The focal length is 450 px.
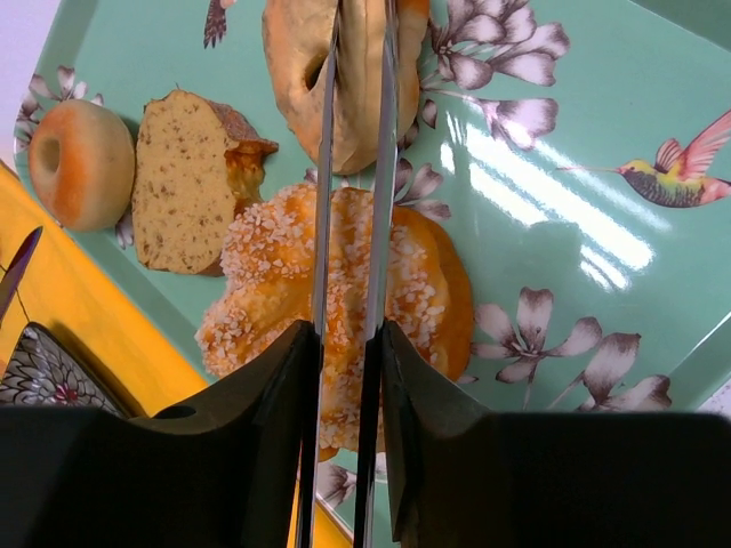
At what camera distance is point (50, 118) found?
279mm

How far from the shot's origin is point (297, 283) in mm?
185

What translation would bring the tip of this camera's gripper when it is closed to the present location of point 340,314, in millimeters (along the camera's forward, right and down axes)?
(15, -3, -4)

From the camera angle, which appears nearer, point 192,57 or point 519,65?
point 519,65

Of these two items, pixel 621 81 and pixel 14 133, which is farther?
pixel 14 133

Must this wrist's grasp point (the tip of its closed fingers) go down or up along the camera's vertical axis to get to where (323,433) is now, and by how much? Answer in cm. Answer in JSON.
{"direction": "down", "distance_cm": 4.2}

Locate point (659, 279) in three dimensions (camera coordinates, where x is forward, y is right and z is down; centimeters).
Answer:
(20.0, 13.3, -0.1)

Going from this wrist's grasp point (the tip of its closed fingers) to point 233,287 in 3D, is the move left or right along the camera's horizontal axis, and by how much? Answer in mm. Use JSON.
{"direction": "left", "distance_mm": 51}

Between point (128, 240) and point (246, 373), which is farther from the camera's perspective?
point (128, 240)

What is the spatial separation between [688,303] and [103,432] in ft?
0.756

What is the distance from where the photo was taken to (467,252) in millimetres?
231

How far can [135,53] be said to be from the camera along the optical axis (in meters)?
0.307

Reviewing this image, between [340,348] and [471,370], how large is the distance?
3.83 inches

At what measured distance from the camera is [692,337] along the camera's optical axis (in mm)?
197

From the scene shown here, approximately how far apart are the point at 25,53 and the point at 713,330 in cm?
49.4

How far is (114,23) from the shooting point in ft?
1.026

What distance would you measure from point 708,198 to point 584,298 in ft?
0.216

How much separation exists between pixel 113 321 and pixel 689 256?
0.354 metres

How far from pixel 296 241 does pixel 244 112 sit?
0.448 feet

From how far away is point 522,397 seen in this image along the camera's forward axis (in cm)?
22.6

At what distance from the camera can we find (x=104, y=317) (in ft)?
1.077

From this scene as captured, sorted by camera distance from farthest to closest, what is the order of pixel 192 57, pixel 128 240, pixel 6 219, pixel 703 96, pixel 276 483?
pixel 6 219
pixel 128 240
pixel 192 57
pixel 703 96
pixel 276 483

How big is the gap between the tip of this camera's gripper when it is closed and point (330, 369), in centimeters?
2.6

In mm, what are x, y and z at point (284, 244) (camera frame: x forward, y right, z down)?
(184, -33, -15)

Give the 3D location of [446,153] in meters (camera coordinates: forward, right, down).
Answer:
(0.231, 0.041, -0.066)

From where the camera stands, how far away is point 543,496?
0.098 feet

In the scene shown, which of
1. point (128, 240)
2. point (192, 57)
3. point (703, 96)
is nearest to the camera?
point (703, 96)
